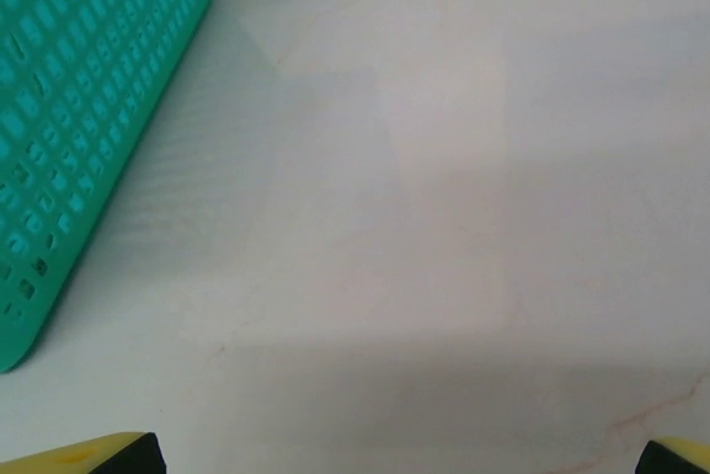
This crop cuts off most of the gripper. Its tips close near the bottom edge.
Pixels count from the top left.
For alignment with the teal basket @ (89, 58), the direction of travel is left.
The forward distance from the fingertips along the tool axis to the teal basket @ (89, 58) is 0.151 metres.
